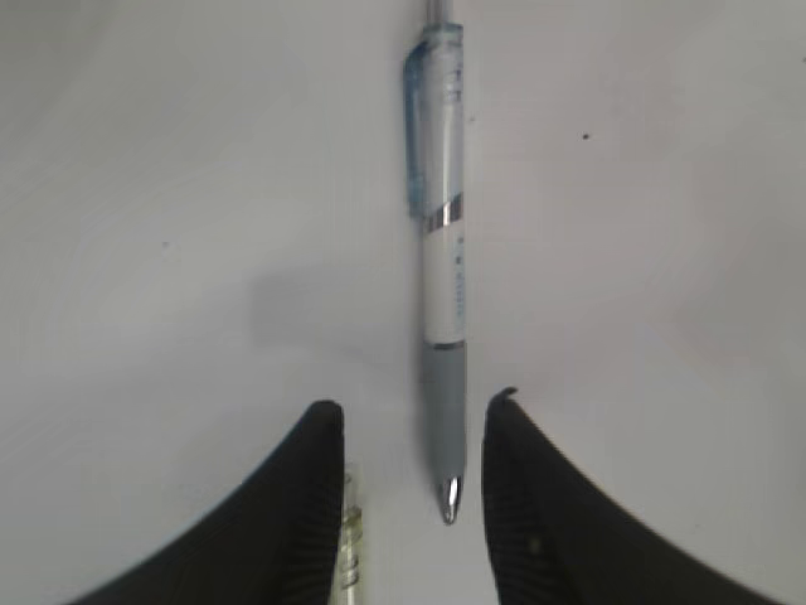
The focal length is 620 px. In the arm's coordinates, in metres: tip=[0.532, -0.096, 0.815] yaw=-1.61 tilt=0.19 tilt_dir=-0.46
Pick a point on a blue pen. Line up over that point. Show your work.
Blue pen: at (443, 290)
Where the gripper would land: (396, 354)
Gap right in the image ≈ 0.013 m
Gap up in the image ≈ 0.020 m
Image right, in the arm's axes = (cos(yaw), sin(yaw)) = (cos(-1.61), sin(-1.61)) = (-0.039, -0.999)
Image up, in the arm's axes = (-sin(yaw), cos(yaw)) = (0.999, -0.039)
Move = gap right * image right + gap up * image up = 0.013 * (-0.039, -0.999) + 0.020 * (0.999, -0.039) = (0.019, -0.014) m
Goal = tip + move = (0.532, -0.096) + (0.019, -0.014) = (0.551, -0.110) m
Length of the move = sqrt(0.019^2 + (-0.014)^2) = 0.024 m
Lined up to begin with (within 0.02 m)? 0.024 >= 0.02, so no
